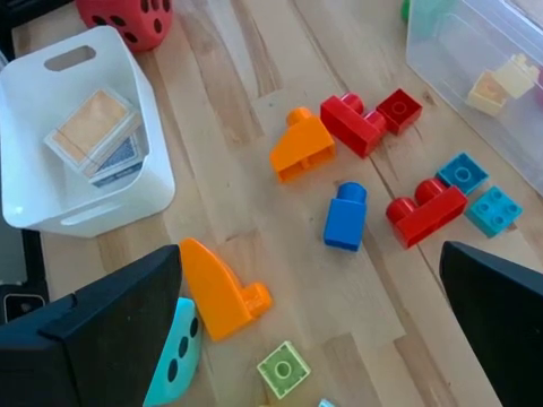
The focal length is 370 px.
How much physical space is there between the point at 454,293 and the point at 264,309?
0.810 ft

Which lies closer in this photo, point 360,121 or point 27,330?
point 27,330

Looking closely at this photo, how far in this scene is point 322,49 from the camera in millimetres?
422

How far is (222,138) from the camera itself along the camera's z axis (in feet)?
1.345

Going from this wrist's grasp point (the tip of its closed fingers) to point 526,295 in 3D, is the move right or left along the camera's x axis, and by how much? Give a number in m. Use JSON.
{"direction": "right", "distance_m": 0.037}

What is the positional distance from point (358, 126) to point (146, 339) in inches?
11.98

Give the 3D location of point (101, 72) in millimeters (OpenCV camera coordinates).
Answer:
(-195, -150, 429)

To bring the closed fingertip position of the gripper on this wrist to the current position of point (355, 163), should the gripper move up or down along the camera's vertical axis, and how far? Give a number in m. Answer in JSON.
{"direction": "up", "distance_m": 0.059}

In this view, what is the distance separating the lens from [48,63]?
1.405ft

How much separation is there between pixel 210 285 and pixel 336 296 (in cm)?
11.3

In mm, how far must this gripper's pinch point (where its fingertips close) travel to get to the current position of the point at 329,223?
220

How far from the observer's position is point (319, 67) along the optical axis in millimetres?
415

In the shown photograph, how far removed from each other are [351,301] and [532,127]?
20.6 cm

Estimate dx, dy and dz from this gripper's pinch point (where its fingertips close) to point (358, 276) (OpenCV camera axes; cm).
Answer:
(6.5, 4.9, 22.7)

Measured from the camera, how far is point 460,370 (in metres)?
0.296

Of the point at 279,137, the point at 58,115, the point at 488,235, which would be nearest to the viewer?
the point at 488,235

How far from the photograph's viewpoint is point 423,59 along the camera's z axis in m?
0.367

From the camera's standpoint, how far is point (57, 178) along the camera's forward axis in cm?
41.6

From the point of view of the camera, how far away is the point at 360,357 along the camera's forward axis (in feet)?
1.032

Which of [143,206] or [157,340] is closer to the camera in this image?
[157,340]

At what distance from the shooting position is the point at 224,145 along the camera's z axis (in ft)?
1.334

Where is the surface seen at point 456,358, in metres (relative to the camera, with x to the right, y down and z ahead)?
(0.154, 0.129, 0.299)

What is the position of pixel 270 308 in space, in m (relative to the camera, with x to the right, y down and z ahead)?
(0.000, 0.097, 0.343)

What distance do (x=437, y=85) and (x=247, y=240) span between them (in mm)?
252

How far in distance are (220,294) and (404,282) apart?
0.164m

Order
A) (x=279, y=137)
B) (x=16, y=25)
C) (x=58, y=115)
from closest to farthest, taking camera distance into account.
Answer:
1. (x=279, y=137)
2. (x=58, y=115)
3. (x=16, y=25)

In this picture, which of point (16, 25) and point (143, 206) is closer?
point (143, 206)
